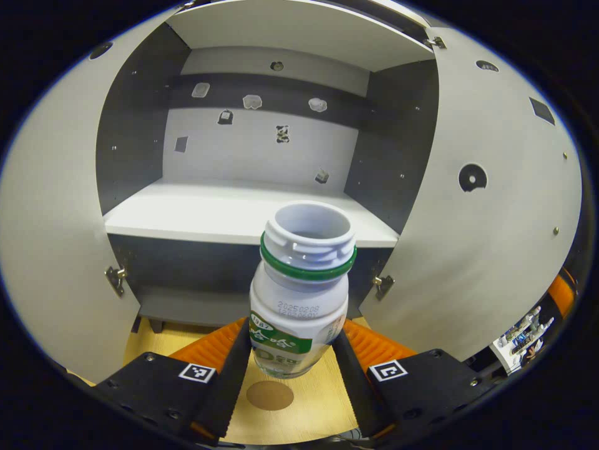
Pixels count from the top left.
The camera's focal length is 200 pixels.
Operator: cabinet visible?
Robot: Yes.
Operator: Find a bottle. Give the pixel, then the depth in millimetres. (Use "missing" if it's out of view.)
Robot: (299, 294), 76mm
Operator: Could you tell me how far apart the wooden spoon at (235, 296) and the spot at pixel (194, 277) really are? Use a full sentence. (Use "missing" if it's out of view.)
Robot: missing
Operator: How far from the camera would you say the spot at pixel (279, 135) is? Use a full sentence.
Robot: The spot at pixel (279, 135) appears at a camera distance of 437mm.
